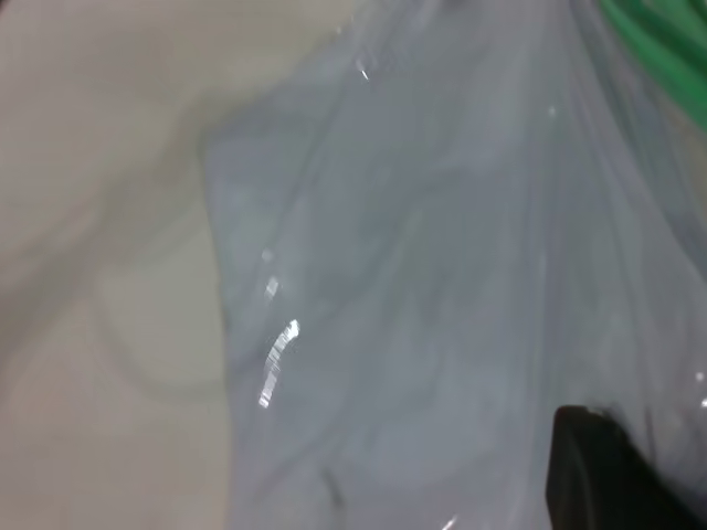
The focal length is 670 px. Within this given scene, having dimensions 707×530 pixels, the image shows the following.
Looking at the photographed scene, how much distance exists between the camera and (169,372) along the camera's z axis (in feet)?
1.02

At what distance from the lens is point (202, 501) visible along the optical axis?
27.7 centimetres

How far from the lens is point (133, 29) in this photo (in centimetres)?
45.1

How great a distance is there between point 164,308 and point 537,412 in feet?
0.62

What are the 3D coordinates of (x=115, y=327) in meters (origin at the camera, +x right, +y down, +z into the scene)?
(-0.120, 0.029, 0.349)

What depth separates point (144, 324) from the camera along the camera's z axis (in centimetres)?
33.8

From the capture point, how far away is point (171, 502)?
285 mm

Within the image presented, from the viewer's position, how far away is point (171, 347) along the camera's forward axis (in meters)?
0.32

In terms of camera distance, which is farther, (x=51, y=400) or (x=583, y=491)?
(x=51, y=400)

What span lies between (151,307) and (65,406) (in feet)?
0.23

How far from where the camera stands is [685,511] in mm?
111

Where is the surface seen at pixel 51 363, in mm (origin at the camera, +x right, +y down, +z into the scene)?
(-161, 51, 369)

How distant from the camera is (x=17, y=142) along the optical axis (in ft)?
1.54

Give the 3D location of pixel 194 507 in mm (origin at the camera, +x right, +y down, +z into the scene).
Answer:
(-63, 97, 278)

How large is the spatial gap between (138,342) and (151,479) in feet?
0.23

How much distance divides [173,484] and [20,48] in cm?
37.7

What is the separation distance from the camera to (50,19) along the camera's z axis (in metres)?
0.50

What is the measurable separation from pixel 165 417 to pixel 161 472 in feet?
0.08

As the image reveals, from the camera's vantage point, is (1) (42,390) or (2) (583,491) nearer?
(2) (583,491)

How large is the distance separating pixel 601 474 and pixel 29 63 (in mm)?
508
